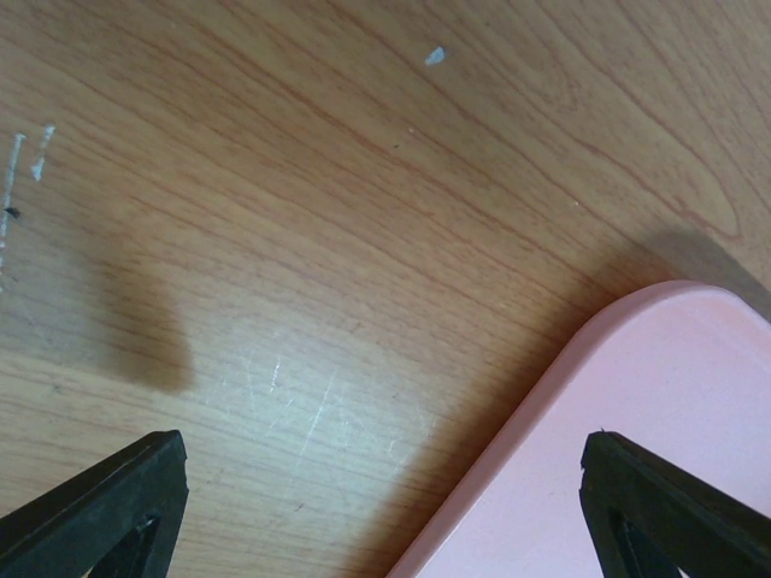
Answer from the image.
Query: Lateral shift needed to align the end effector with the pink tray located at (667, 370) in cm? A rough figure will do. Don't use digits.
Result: Nine centimetres to the right.
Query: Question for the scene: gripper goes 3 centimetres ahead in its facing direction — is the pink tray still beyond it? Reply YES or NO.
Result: YES.
